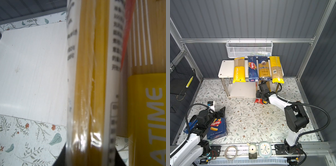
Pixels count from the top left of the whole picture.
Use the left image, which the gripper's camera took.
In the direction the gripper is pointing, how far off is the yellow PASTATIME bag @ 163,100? 1.5cm more.
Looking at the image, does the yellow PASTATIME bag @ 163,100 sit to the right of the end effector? Yep
